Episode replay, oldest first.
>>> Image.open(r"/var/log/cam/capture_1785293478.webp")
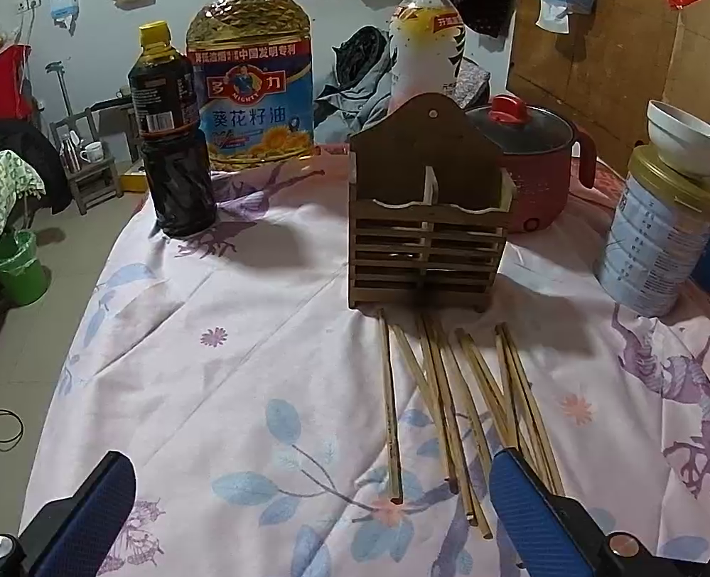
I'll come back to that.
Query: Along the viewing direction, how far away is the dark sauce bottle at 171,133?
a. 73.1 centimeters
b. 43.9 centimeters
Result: b
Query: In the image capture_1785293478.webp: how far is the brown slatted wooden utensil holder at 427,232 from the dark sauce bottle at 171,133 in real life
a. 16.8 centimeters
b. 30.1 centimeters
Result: b
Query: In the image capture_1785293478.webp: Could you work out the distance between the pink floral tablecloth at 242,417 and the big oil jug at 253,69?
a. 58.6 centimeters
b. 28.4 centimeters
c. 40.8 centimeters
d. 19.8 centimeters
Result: c
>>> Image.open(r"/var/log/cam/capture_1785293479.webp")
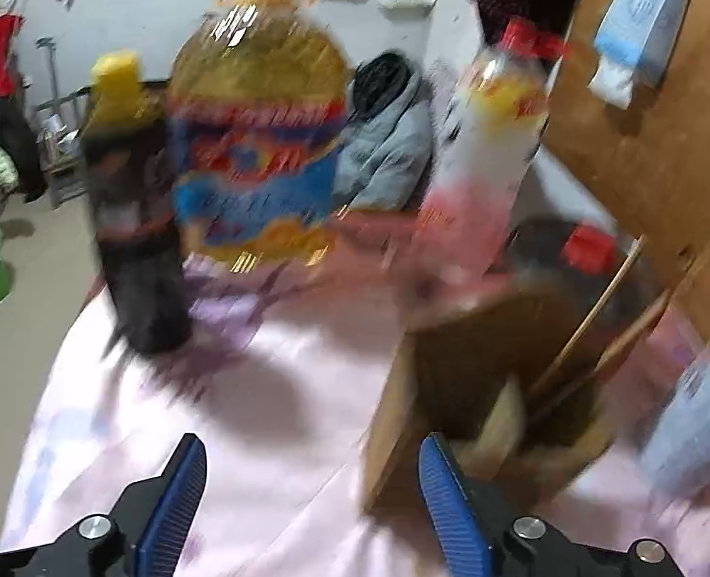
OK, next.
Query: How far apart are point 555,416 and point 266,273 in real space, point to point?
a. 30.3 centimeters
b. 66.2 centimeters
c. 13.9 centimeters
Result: a
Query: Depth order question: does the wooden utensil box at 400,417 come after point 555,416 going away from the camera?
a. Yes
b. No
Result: b
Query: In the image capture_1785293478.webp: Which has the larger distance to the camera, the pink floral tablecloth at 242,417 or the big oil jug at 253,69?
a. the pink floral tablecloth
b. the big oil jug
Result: b
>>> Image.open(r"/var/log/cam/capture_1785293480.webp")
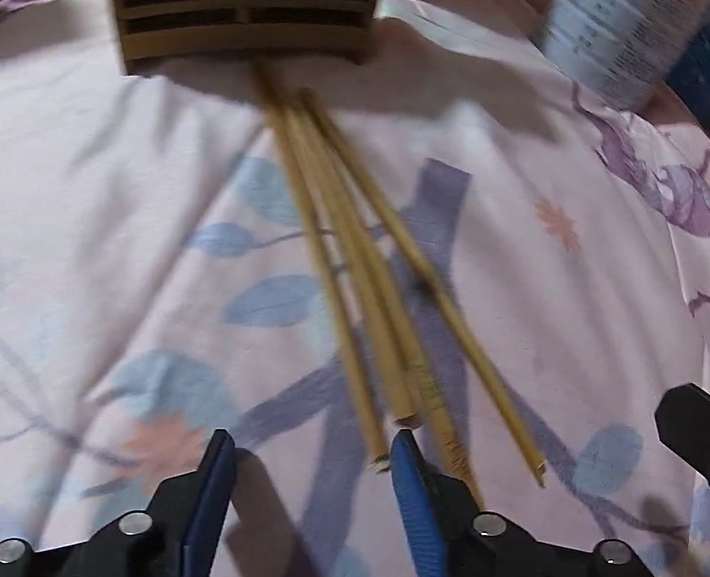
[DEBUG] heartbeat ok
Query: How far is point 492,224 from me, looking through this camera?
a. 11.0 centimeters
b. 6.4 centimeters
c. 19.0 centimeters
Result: c
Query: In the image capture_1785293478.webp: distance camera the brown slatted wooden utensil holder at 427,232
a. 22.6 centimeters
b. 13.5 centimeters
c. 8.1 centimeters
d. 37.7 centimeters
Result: d
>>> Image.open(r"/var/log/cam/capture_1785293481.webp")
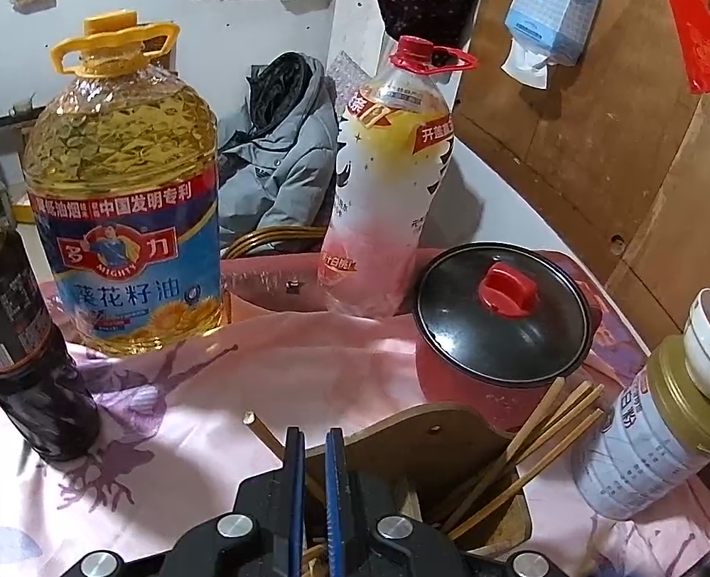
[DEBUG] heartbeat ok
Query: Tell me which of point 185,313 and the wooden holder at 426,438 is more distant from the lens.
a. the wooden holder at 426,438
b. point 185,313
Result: b
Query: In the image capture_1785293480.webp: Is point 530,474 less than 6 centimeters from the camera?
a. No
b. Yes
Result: a
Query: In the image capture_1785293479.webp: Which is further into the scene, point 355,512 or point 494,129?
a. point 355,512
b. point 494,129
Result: b
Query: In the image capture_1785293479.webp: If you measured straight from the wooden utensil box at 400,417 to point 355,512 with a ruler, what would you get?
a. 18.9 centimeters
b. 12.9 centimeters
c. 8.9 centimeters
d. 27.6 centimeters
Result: b
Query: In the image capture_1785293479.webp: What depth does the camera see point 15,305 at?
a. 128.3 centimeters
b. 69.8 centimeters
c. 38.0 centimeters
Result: a
